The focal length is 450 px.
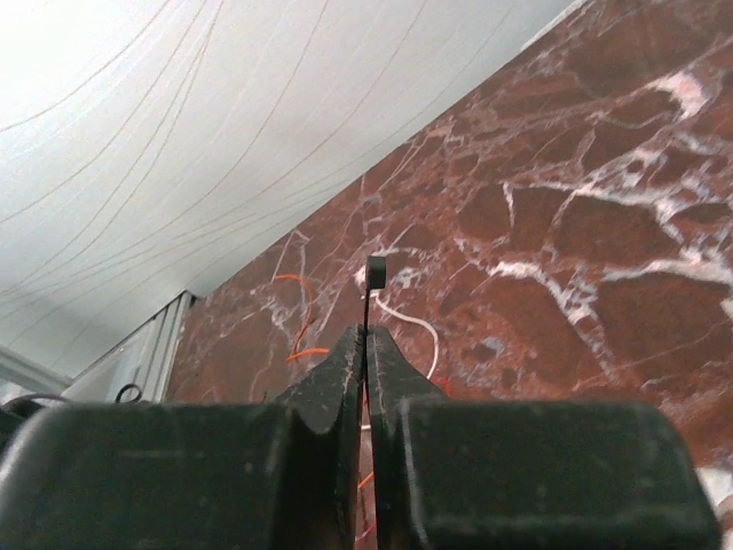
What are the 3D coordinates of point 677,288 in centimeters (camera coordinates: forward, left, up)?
(23.8, -16.5, -0.5)

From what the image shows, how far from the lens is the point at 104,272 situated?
25.88 inches

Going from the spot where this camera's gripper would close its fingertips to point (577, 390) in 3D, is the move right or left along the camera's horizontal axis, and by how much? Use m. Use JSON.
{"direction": "right", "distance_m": 0.116}

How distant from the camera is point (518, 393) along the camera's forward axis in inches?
10.09

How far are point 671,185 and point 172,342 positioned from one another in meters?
0.583

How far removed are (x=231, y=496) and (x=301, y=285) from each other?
1.518 feet

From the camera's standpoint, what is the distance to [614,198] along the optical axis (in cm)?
30.2

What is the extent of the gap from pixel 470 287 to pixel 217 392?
11.17 inches

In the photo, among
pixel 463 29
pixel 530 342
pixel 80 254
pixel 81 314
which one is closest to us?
pixel 530 342

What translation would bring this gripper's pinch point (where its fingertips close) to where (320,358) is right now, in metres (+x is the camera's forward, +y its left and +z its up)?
(0.240, 0.037, -0.051)

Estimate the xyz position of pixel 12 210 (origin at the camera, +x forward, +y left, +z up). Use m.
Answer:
(0.582, 0.468, 0.089)

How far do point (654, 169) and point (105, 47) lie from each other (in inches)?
21.84

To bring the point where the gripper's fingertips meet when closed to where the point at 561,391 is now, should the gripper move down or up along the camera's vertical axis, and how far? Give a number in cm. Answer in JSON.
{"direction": "down", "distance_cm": 4.3}

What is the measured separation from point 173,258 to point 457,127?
1.453 ft

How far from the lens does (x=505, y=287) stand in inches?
12.26

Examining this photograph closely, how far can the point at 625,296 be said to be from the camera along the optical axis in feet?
0.830

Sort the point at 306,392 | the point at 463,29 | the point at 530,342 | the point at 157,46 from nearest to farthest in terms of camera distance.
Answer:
the point at 306,392
the point at 530,342
the point at 157,46
the point at 463,29

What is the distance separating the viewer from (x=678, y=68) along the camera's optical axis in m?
0.343

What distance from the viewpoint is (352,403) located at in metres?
0.082

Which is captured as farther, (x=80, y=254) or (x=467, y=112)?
(x=80, y=254)

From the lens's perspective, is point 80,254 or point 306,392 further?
point 80,254

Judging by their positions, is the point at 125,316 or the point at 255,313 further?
the point at 125,316

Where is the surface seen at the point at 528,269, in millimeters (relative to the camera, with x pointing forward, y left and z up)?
(309, -109, 6)

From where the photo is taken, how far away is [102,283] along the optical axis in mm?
668

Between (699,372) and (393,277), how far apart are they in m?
0.236

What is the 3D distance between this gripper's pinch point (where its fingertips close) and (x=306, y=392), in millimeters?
63

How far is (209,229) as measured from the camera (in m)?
0.645
